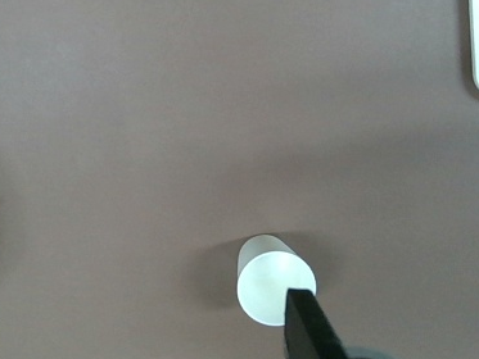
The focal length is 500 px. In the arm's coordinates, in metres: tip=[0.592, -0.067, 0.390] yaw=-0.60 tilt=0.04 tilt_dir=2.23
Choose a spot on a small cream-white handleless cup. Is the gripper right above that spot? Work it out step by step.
Small cream-white handleless cup: pixel (272, 282)
Going straight down, the gripper lands at: (175, 156)
Gap right in the image ~ 0.095 m
Gap up in the image ~ -0.113 m
Image right, in the arm's axes = (cos(yaw), sin(yaw)) = (cos(-0.60), sin(-0.60)) = (0.825, -0.565)
Image up, in the arm's axes = (-sin(yaw), cos(yaw)) = (0.565, 0.825)
Move = gap right * image right + gap up * image up = 0.095 * (0.825, -0.565) + (-0.113) * (0.565, 0.825) = (0.015, -0.147) m
Goal = tip + move = (0.592, -0.067) + (0.015, -0.147) = (0.607, -0.214) m
Length of the move = sqrt(0.015**2 + (-0.147)**2) = 0.148 m
Lined up (within 0.02 m)? 0.148 >= 0.02, so no
